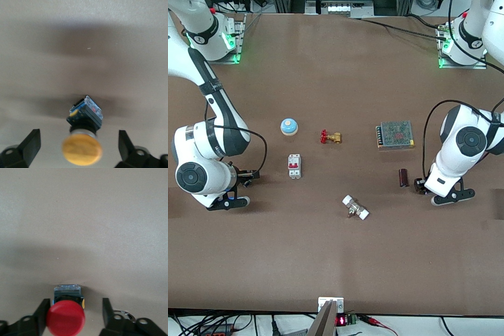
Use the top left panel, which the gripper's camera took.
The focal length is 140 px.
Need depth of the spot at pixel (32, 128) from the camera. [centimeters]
The spot at pixel (32, 128) is at a depth of 21.7 cm.

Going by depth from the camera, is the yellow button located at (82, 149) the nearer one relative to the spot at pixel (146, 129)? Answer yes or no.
Yes.

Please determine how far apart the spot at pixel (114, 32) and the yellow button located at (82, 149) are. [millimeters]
The Euclidean distance from the spot at pixel (114, 32) to the yellow button located at (82, 149) measures 128 mm.

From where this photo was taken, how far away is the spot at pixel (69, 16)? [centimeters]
The spot at pixel (69, 16) lies at roughly 14.9 cm from the camera.

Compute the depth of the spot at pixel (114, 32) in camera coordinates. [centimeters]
The z-distance from the camera to the spot at pixel (114, 32) is 15.3 cm.

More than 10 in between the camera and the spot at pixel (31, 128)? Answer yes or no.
No.

